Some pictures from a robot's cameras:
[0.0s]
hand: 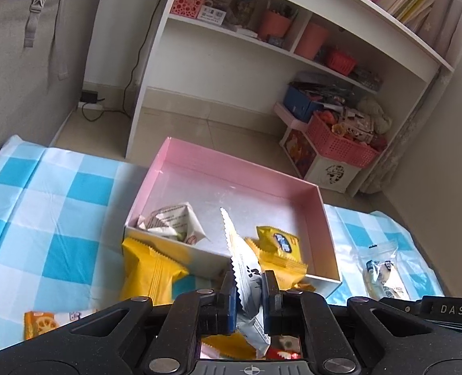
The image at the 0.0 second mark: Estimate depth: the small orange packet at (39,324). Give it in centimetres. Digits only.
20.3
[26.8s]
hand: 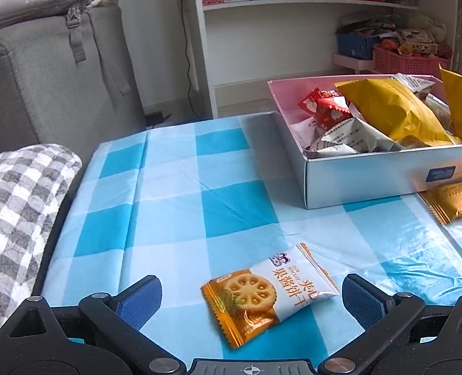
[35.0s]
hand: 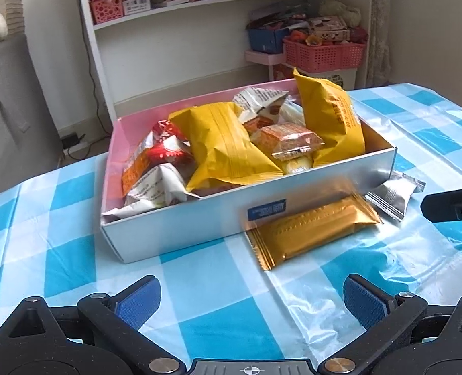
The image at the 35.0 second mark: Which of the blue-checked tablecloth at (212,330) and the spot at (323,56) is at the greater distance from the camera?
spot at (323,56)
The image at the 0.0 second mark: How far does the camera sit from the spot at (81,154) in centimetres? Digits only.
40.4
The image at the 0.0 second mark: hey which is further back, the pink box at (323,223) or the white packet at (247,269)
pink box
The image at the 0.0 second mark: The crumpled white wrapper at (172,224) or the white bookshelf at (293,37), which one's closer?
crumpled white wrapper
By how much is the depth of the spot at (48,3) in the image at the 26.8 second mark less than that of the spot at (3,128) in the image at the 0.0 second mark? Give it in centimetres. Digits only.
8.1
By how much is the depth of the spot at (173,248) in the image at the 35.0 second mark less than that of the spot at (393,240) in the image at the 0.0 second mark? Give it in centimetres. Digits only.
28.7
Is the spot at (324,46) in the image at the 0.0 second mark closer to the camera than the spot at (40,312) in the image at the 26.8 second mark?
nope
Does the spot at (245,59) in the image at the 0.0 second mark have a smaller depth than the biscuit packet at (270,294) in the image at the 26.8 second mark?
nope
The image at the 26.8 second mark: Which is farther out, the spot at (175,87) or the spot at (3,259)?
spot at (175,87)
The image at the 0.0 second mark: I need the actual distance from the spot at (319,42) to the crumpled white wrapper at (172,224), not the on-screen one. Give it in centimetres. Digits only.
102.8
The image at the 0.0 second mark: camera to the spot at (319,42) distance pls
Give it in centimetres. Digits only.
104.1
